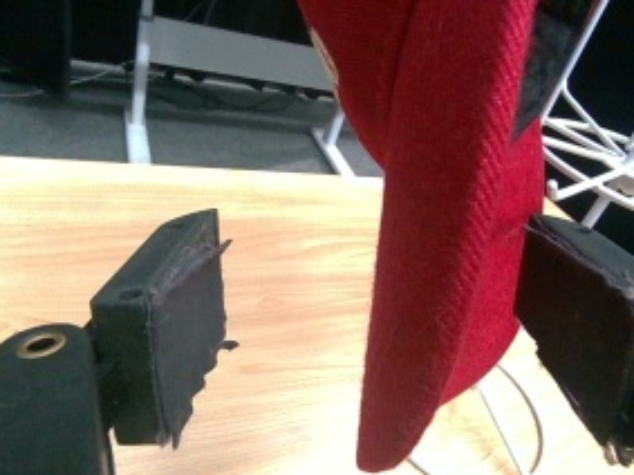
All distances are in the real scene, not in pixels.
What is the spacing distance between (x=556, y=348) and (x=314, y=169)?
5.701 ft

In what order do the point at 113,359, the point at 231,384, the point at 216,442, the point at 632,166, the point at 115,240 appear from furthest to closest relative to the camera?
1. the point at 115,240
2. the point at 231,384
3. the point at 216,442
4. the point at 632,166
5. the point at 113,359

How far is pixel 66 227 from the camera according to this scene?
0.374 m

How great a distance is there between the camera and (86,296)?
12.93 inches

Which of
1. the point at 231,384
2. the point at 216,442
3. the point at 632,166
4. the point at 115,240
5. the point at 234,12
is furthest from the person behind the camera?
the point at 234,12

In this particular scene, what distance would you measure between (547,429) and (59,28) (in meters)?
1.487

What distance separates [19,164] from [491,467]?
0.435m

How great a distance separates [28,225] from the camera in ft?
1.192

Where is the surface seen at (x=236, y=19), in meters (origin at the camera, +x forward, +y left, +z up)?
(1.792, 0.298, 0.809)

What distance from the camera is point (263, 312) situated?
365mm

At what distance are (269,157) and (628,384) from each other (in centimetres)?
174.0

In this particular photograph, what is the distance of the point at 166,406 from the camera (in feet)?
0.250

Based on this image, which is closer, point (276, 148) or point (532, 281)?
point (532, 281)

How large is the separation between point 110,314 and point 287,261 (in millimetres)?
350

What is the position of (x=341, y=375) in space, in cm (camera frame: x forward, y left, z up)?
(34.1, -1.7, -9.6)

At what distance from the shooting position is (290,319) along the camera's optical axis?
368mm

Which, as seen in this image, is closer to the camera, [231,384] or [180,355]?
[180,355]

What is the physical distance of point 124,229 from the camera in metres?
0.390

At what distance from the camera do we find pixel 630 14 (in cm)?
124.5

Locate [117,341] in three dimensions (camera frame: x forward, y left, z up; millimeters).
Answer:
(71, 29, -15)

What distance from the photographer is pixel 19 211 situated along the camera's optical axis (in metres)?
0.371

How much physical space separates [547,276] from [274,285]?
1.027 ft

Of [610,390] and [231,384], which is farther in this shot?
[231,384]
